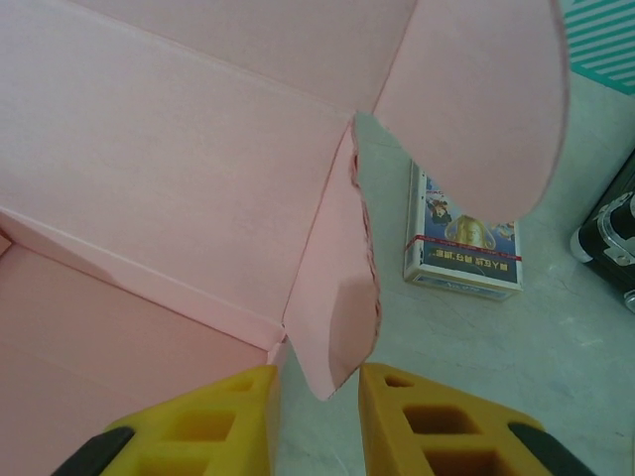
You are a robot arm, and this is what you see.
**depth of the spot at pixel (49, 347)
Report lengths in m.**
Roughly 0.178m.

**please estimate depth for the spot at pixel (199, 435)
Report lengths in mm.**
73mm, roughly.

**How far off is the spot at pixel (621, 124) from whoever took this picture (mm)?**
I'd say 295mm.

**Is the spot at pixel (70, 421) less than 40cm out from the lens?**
Yes

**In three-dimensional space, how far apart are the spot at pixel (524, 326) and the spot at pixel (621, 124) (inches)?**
Looks like 7.8in.

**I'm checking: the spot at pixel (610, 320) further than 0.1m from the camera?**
Yes

